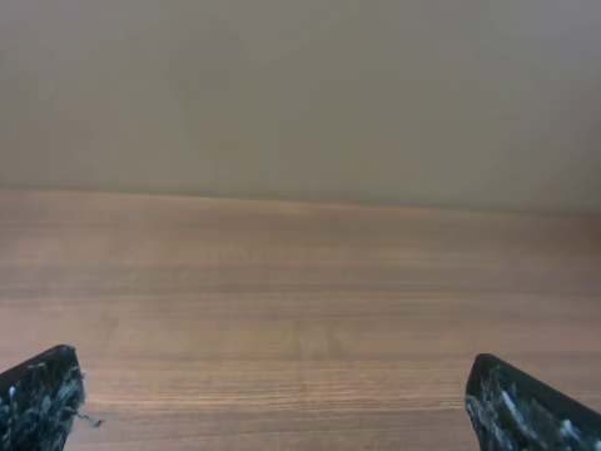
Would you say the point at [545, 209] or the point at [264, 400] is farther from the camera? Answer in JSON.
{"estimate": "point at [545, 209]"}
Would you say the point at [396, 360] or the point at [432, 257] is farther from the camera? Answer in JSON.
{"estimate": "point at [432, 257]"}
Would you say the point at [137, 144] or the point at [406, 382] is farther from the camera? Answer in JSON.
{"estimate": "point at [137, 144]"}
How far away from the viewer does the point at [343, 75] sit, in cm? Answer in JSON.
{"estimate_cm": 57.7}
